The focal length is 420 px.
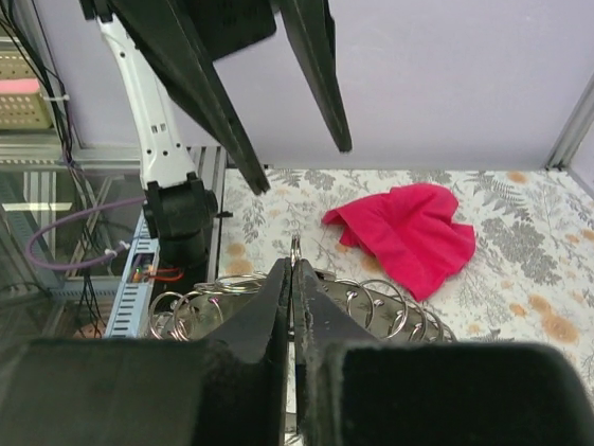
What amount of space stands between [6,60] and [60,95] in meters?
0.406

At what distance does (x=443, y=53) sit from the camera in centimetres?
73.9

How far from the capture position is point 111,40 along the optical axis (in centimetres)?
43.7

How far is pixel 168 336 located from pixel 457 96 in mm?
672

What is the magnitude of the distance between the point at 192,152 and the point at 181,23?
70.6 centimetres

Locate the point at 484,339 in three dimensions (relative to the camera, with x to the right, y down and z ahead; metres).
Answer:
(0.247, 0.153, 0.545)

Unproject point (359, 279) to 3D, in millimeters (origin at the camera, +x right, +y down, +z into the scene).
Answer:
(91, 82, 609)

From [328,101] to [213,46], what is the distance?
2.88 inches

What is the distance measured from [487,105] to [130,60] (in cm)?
67.4

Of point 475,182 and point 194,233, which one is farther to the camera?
point 475,182

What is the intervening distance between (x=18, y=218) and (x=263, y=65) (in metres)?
0.491

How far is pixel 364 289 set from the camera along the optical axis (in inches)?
21.55

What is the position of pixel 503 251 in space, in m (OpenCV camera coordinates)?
(0.334, 0.046, 0.668)

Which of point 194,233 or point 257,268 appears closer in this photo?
point 194,233

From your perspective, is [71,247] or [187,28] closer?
[187,28]

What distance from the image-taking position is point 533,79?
786 mm

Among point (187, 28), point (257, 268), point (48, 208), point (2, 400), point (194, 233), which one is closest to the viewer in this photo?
point (2, 400)

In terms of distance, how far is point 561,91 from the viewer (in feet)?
2.645

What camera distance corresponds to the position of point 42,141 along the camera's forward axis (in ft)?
2.684

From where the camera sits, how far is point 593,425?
0.031 metres

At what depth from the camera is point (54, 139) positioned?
82.5 centimetres

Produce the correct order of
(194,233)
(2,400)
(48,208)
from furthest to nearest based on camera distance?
(48,208)
(194,233)
(2,400)

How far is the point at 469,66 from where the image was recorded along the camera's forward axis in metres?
0.758
